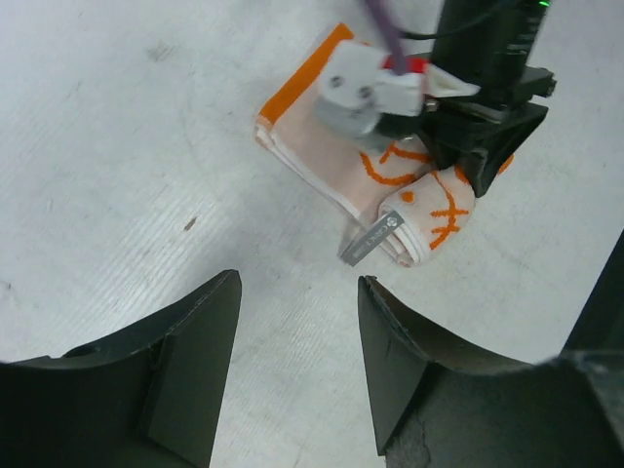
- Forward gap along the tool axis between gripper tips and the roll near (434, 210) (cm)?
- About 11.7 cm.
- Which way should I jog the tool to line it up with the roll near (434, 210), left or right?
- Right.
